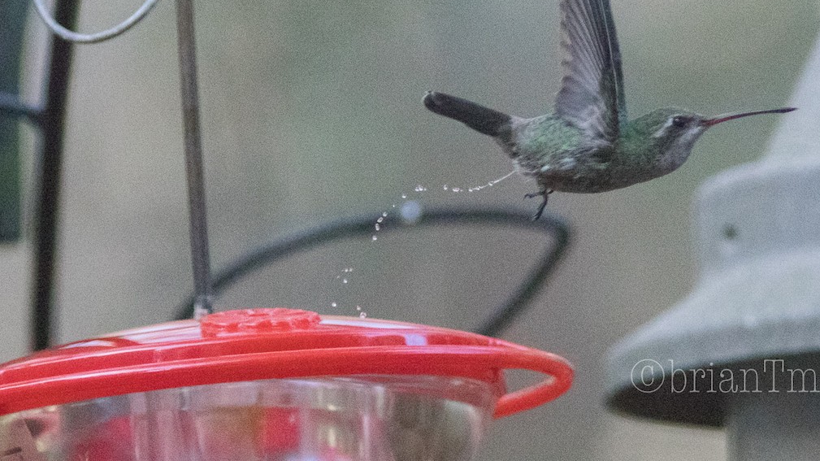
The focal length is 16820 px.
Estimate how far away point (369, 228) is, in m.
4.206
